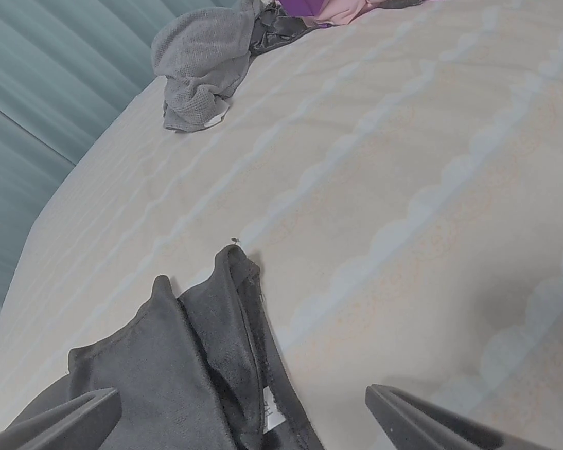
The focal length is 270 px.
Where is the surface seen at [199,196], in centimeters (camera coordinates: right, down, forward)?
(-7.8, -2.8, 25.1)

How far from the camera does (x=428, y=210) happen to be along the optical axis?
13.7cm

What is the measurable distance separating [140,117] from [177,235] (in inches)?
23.64

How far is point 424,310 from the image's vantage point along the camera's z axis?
112mm

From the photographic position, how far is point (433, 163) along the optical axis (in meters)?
0.151

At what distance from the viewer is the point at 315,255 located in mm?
156

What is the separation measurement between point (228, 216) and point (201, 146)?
0.142 metres

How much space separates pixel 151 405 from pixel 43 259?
65.0cm

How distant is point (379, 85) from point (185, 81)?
23.4 centimetres

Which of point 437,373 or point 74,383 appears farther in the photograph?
point 74,383

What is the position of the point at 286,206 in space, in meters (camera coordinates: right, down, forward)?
(0.004, -0.013, 0.189)

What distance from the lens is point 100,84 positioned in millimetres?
1141

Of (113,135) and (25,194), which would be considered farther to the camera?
(25,194)

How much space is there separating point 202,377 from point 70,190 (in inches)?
37.60

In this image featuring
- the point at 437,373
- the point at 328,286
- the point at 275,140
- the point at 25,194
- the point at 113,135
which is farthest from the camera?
the point at 25,194

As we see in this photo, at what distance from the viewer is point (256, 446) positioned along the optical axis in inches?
3.77

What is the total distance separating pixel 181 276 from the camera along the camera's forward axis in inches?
7.92

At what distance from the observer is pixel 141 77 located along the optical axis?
122.4cm

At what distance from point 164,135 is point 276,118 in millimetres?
251

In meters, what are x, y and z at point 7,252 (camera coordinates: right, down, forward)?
(-1.966, 0.134, 1.309)

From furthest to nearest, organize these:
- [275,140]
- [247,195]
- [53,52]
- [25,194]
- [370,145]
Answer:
[25,194] > [53,52] > [275,140] > [247,195] > [370,145]

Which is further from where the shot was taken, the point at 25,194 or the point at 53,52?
the point at 25,194

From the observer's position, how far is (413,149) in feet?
0.533
